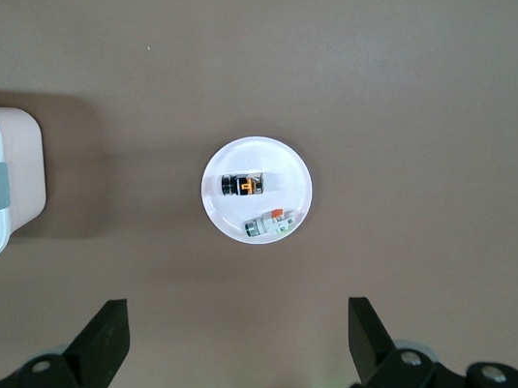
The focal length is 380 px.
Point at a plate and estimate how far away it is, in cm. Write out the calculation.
Pixel: (287, 182)
Edge pixels: (204, 172), (309, 207)
Apparent size = √((309 - 204)² + (207 - 172)²) = 111 px
True size ≈ 18.6 cm
Depth = focal length × true size / apparent size = 380 × 18.6 / 111 = 63.7 cm
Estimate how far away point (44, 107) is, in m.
0.635
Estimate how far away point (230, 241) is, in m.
0.667
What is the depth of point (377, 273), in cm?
66.5
